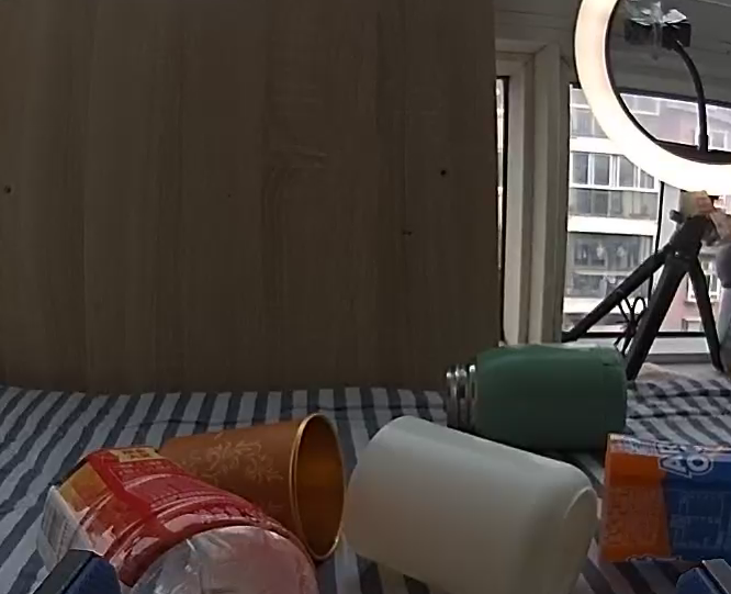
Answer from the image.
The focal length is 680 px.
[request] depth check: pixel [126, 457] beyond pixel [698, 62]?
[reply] no
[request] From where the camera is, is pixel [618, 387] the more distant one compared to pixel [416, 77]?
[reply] no
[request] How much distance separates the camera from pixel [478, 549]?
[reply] 10.1 in
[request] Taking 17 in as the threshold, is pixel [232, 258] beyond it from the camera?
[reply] yes
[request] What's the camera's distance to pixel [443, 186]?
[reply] 23.6 in
